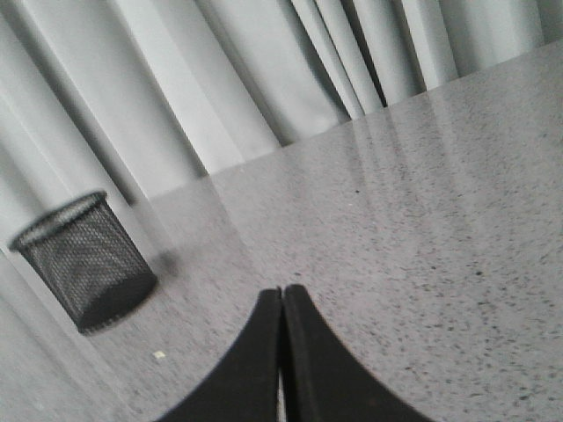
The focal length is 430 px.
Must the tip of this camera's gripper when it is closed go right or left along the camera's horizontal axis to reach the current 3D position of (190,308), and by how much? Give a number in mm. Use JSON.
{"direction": "left", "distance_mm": 76}

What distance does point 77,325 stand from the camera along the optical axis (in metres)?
0.385

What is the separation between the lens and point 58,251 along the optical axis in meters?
0.350

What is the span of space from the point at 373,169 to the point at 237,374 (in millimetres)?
387

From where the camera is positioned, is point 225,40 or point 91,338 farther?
point 225,40

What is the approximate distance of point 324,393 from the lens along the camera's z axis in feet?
0.219

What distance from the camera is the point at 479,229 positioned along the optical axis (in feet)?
0.918

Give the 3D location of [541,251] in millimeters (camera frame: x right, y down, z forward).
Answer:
(141, 27, 239)

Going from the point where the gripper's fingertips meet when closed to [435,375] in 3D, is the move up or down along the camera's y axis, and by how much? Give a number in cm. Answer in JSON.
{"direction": "down", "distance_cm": 4.7}

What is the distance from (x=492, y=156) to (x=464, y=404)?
0.237 metres

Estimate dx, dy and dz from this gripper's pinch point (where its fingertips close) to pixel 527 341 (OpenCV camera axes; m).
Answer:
(0.107, 0.030, 0.076)

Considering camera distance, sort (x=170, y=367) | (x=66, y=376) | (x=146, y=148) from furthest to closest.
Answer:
(x=146, y=148)
(x=66, y=376)
(x=170, y=367)

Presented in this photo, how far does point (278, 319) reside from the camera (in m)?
0.092

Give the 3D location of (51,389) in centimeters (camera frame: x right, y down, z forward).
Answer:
(-17.4, 14.0, 32.4)

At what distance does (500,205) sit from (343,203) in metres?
0.139

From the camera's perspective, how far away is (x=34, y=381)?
1.135 feet

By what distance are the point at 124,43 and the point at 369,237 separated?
52.4 centimetres

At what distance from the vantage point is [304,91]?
2.184 feet

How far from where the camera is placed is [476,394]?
182 mm

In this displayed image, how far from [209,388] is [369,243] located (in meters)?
0.262

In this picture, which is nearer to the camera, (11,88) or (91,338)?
(91,338)

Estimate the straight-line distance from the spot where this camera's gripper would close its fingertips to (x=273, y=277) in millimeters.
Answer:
219

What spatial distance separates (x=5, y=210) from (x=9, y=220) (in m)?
0.019

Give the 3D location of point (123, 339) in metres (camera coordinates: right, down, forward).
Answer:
(-0.129, 0.110, 0.346)

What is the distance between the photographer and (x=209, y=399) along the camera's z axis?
6.6 centimetres

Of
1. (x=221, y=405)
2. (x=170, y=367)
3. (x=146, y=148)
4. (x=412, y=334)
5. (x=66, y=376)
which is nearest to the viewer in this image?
(x=221, y=405)
